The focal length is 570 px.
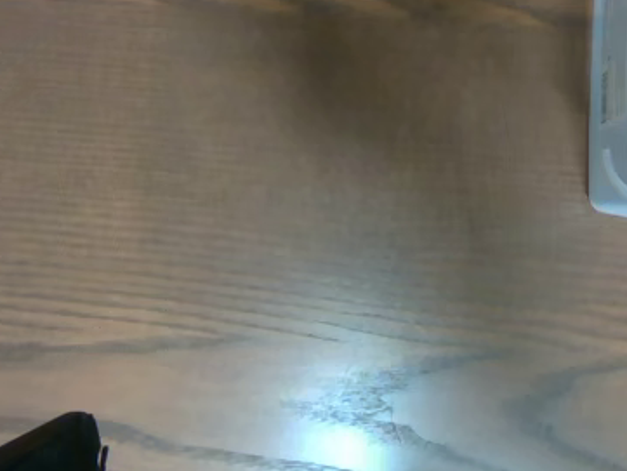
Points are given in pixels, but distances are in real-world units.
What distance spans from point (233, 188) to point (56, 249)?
0.10 metres

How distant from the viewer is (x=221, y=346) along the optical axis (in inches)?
12.89

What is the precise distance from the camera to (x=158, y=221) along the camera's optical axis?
330mm

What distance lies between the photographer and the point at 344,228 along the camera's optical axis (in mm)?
317

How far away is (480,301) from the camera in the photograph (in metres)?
0.31

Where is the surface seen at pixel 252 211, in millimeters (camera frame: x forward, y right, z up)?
(323, -33, 14)

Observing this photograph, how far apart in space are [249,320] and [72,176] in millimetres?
127

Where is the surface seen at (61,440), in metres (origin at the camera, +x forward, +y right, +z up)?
(0.091, -0.037, -0.031)

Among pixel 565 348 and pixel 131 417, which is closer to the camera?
pixel 565 348

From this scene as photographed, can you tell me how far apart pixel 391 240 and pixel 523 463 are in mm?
148

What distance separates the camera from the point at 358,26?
0.31m

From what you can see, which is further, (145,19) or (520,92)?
(145,19)

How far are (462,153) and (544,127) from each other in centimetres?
4.8

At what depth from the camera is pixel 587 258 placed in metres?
0.30

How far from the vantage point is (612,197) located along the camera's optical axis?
27.0 cm

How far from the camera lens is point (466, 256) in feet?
1.01

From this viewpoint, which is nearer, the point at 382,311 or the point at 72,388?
the point at 382,311

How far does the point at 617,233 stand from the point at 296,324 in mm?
188

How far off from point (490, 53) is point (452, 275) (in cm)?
12.6

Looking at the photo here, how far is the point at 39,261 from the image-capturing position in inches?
13.34

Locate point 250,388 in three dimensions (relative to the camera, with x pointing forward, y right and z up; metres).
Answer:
(0.326, -0.034, -0.086)
